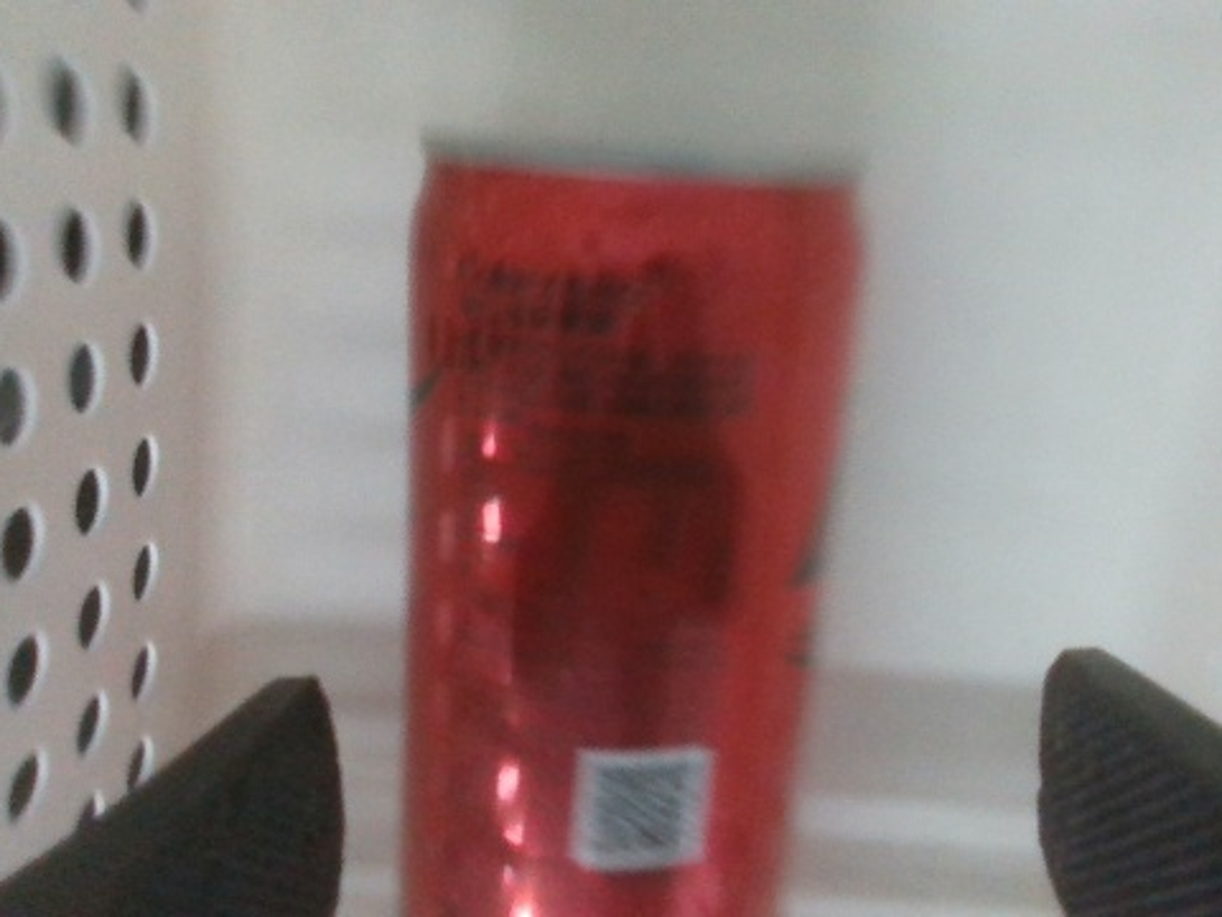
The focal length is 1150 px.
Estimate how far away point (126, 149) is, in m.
0.151
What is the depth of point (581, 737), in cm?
16.5
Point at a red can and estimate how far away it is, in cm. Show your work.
Pixel: (632, 523)
Endpoints: (412, 534), (820, 542)
Span in the image = √((820 - 412)² + (542 - 534)²) = 408 px
True span ≈ 6.2 cm
Distance = focal length · true span / span in the image = 1150 · 6.2 / 408 = 17.5 cm
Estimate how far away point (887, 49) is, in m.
0.166
